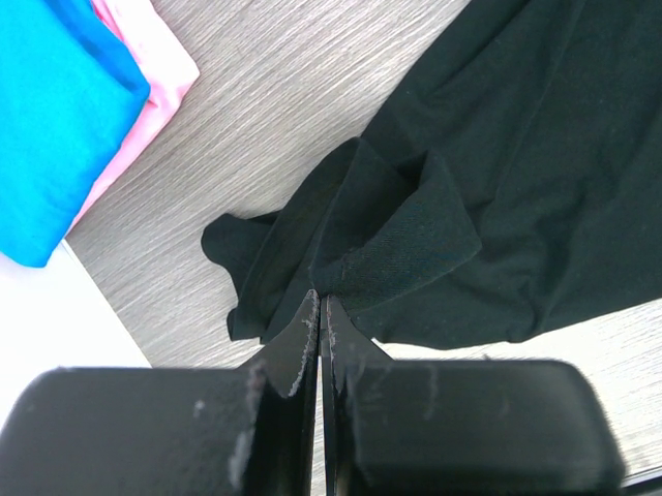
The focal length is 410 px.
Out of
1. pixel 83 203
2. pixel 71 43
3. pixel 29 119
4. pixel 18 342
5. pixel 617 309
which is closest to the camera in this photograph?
pixel 71 43

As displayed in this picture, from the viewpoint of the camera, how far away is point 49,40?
266 mm

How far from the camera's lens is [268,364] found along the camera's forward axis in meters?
0.083

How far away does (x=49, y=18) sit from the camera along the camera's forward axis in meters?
0.264

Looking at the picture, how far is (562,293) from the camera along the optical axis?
1.043 ft

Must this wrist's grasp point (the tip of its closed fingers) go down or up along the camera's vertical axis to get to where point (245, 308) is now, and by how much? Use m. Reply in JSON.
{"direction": "down", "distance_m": 0.033}

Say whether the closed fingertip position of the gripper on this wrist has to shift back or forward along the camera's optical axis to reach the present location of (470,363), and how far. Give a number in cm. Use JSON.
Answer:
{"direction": "back", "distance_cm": 11.4}

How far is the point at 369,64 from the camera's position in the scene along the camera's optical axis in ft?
1.055

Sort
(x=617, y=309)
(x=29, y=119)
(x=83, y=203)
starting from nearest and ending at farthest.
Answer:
(x=29, y=119) → (x=617, y=309) → (x=83, y=203)

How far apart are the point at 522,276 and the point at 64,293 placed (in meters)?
0.447

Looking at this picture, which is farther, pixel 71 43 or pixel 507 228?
pixel 507 228

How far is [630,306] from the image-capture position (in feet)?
1.035

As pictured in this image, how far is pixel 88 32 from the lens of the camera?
0.281 meters

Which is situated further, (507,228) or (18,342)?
(18,342)

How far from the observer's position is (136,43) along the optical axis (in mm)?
326

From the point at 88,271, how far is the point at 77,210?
3.92 inches

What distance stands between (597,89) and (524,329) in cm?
18.8

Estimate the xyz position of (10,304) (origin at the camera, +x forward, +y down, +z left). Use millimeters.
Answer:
(394, 53, 315)

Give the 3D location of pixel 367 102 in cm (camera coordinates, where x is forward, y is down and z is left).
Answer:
(32.9, -12.0, -2.9)

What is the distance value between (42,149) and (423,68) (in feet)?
0.964

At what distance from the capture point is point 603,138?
294 millimetres

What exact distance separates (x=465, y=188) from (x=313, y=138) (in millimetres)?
132

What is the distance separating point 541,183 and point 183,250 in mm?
321

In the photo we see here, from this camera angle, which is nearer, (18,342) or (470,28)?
(470,28)

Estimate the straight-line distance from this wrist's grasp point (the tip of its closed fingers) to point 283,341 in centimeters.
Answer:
5.3

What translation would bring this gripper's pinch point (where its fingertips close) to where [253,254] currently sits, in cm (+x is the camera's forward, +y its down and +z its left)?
(20.8, -1.4, 6.5)

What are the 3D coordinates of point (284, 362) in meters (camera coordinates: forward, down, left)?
(0.084, 0.023, 0.010)
